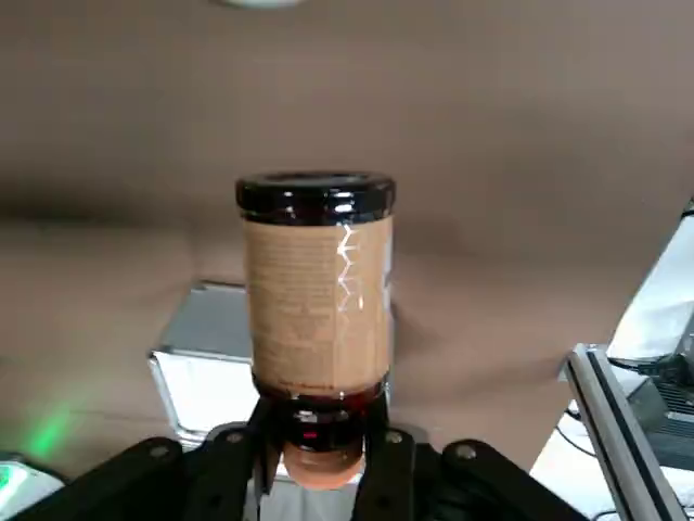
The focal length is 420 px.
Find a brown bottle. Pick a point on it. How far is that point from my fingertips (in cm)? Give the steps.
Where the fingertips would meet: pixel (326, 403), depth ≈ 15.6 cm
Brown bottle: pixel (317, 227), depth ≈ 10.0 cm
Forward = object depth - fingertip depth = 10.0 - 15.6 = -5.6 cm
Right of the fingertips ≈ 0.1 cm
Down from the fingertips ≈ -6.0 cm
Total distance = sqrt(forward^2 + right^2 + down^2) = sqrt((-5.6)^2 + 0.1^2 + (-6.0)^2) = 8.2 cm
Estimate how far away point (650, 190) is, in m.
0.393
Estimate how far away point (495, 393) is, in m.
0.596
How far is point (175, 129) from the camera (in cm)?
40.0
